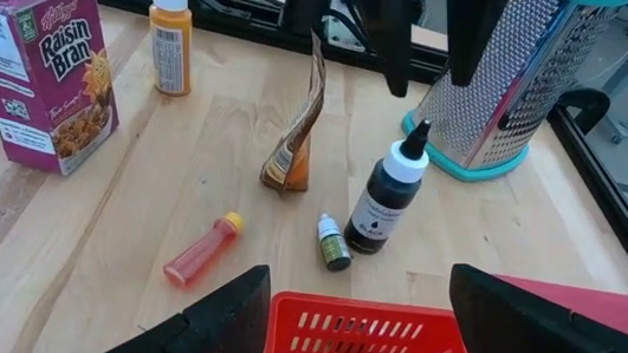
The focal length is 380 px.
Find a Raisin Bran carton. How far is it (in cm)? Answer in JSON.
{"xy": [30, 40], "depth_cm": 21.4}
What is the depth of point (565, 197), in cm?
43.3
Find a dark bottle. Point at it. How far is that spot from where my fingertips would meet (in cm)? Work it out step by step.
Where the fingertips would meet: pixel (358, 280), depth ≈ 10.9 cm
Dark bottle: pixel (393, 187), depth ≈ 25.7 cm
Ahead = object depth − fingertip depth = 25.7 − 10.9 = 14.8 cm
Right of the fingertips ≈ 3.8 cm
Down from the fingertips ≈ -3.8 cm
Total distance = √(ahead² + right² + down²) = √(14.8² + 3.8² + (-3.8)²) = 15.7 cm
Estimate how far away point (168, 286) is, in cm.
25.4
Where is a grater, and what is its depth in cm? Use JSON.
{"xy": [487, 116], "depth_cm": 36.3}
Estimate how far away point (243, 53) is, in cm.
46.0
